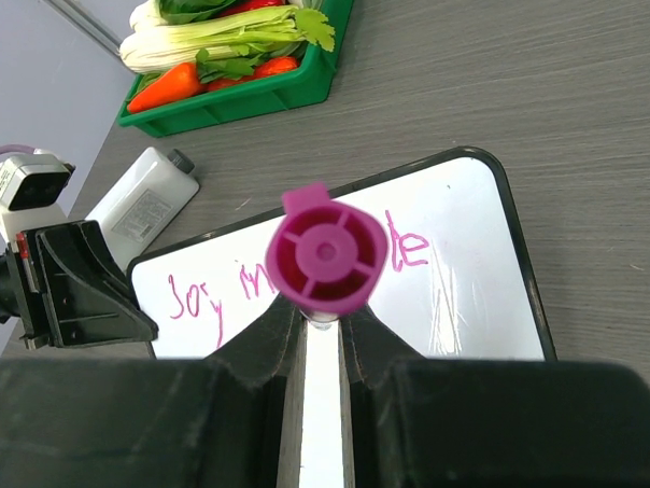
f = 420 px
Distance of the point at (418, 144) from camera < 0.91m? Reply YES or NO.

YES

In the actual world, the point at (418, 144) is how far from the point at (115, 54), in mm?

732mm

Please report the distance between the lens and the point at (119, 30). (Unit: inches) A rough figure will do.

32in

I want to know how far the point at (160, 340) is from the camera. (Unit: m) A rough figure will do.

0.34m

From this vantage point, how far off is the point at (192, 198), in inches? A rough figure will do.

23in

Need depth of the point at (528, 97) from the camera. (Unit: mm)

369mm

